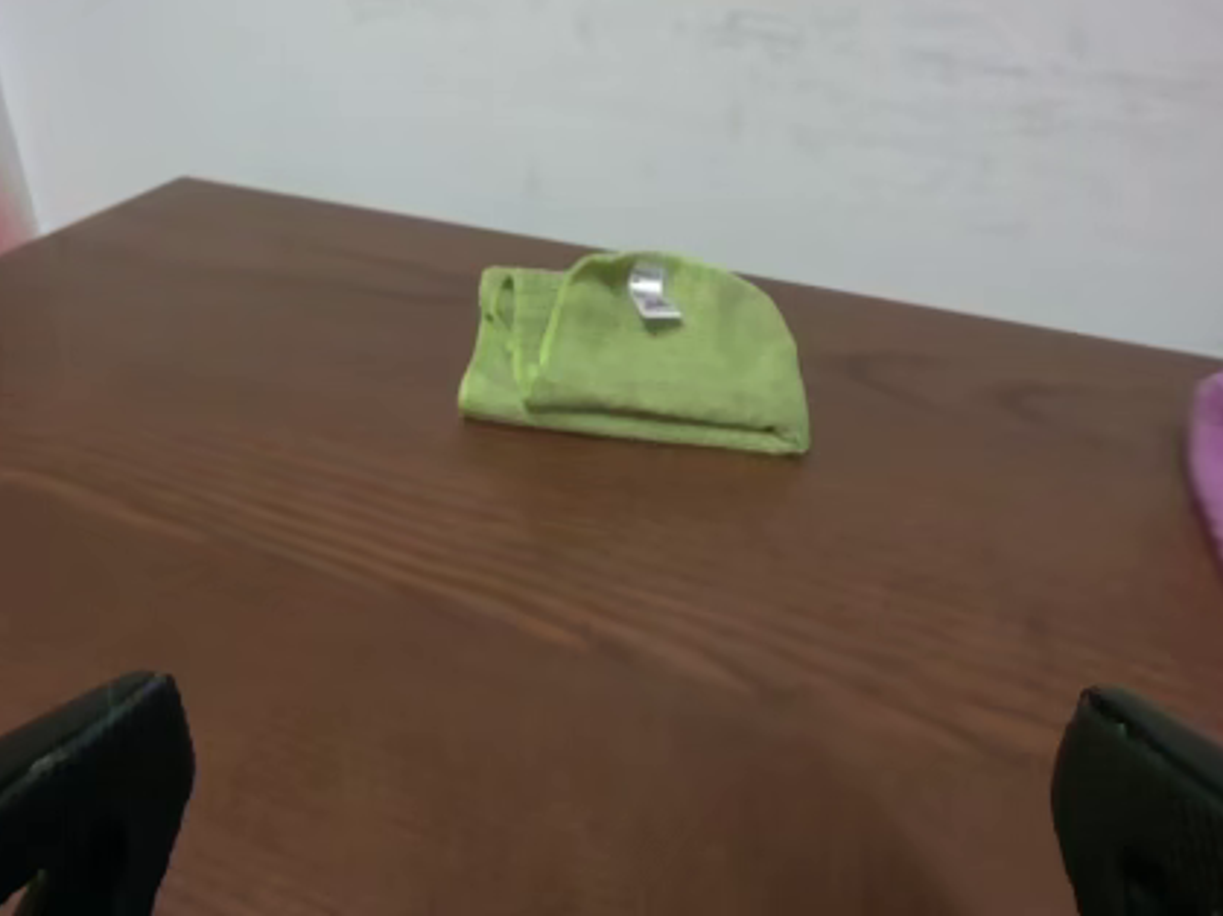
**Question:** Could you tell me how long the folded green cloth is in the real world?
a: 31.3 cm
b: 16.3 cm
c: 59.9 cm
d: 8.5 cm
**Answer:** b

**Question:** i need the depth for the folded green cloth
a: 86.4 cm
b: 47.0 cm
**Answer:** b

